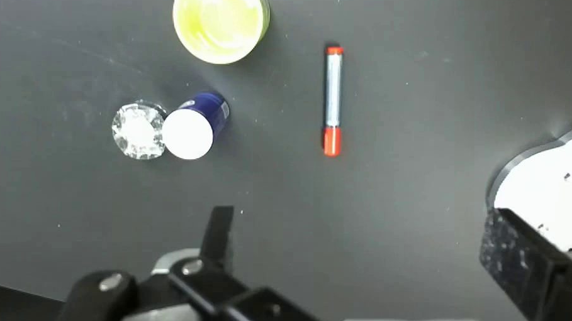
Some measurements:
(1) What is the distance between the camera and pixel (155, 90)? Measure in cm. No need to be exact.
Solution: 56 centimetres
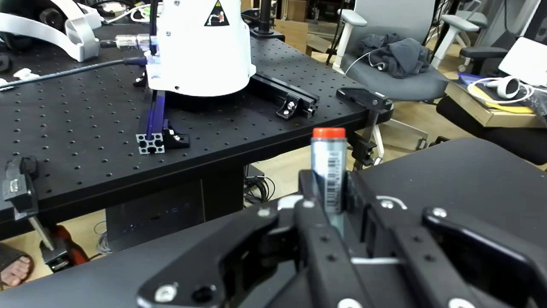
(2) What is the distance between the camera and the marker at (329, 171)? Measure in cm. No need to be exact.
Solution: 16 centimetres
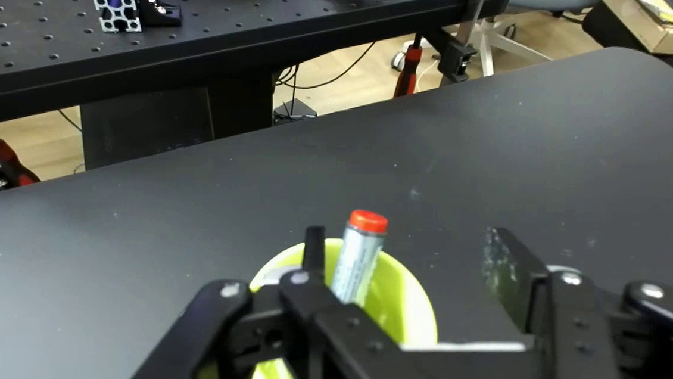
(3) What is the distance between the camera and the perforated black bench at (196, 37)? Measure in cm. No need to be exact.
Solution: 37 centimetres
